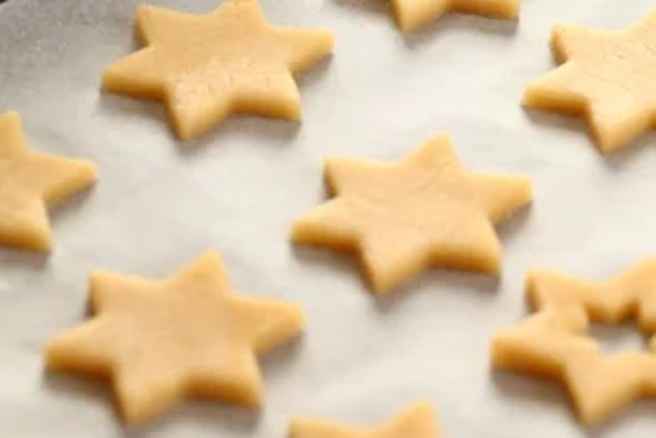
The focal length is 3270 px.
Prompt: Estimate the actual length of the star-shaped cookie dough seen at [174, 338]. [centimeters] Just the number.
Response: 5.7

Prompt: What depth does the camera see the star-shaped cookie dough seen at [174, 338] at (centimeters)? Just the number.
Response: 72.1

